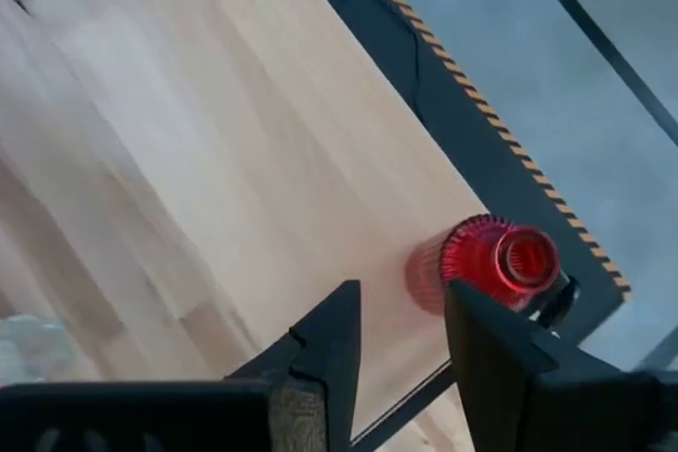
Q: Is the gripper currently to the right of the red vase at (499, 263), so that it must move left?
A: no
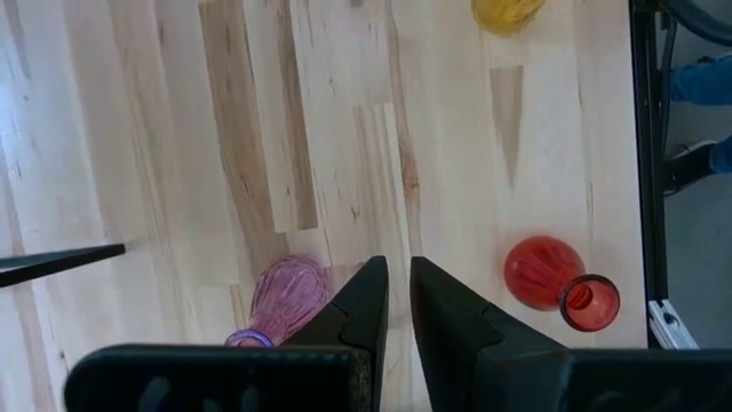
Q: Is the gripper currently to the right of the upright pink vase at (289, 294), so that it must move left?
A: yes
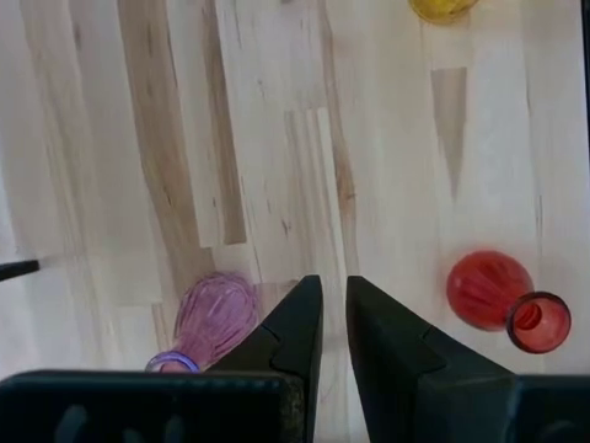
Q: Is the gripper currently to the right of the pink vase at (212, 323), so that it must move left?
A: yes
